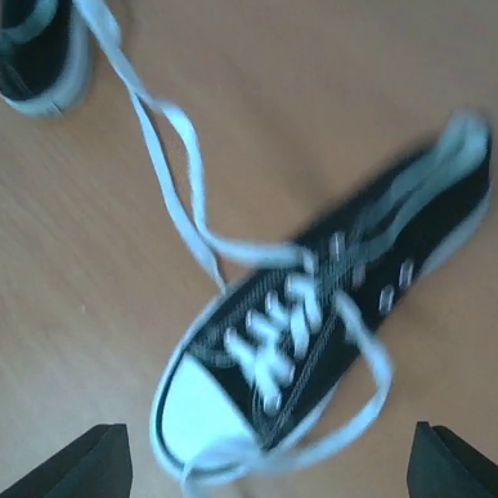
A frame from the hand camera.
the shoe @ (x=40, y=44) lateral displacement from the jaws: 16.0 cm to the left
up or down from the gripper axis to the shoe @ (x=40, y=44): up
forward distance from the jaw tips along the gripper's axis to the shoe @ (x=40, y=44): 30.3 cm
